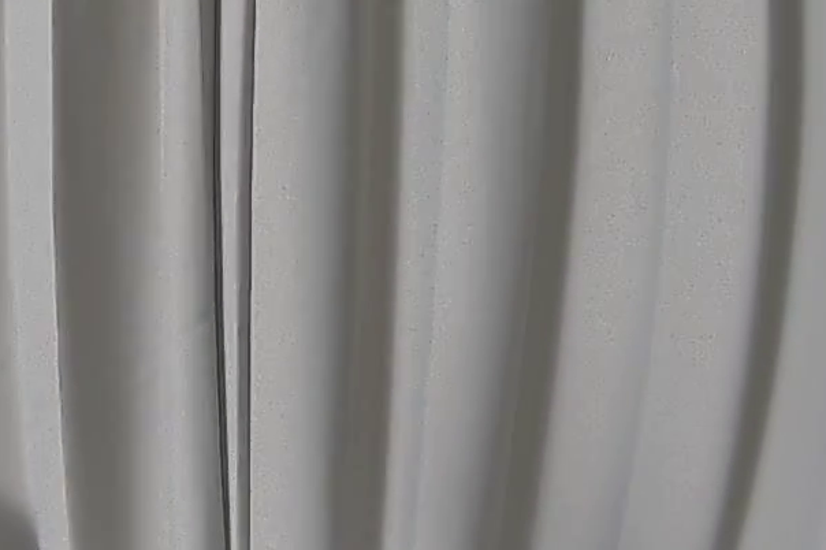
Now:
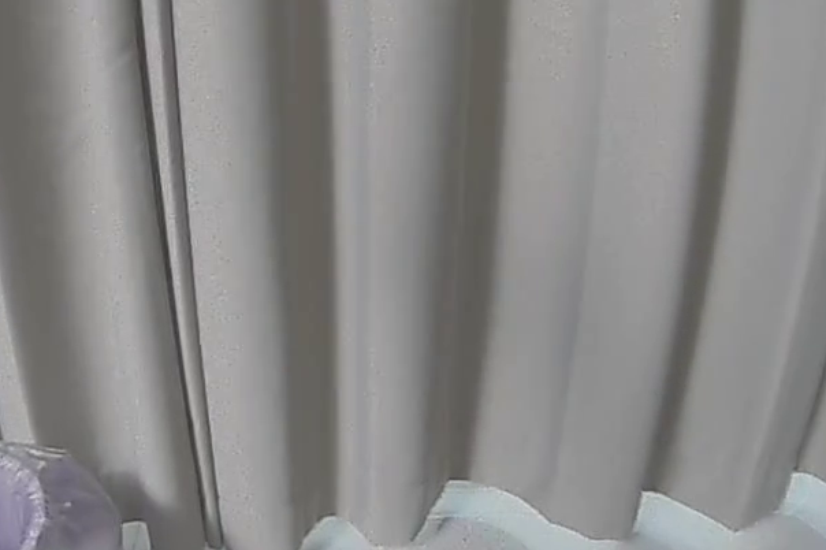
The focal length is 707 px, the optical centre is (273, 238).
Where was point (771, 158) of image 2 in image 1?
[805, 426]
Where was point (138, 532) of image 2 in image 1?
out of view
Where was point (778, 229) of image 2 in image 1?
[808, 492]
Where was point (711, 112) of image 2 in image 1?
[748, 387]
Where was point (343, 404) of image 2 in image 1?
out of view
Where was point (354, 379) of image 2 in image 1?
out of view
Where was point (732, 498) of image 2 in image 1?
out of view
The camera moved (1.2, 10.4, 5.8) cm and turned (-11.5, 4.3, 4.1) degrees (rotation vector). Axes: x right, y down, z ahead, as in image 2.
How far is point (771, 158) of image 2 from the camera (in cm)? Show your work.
In image 1: (805, 426)
Lens distortion: too large to triangulate
Depth ≈ 59.9 cm
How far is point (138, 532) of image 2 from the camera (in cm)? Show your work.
In image 1: out of view, so can't triangulate
Depth ≈ 85.4 cm
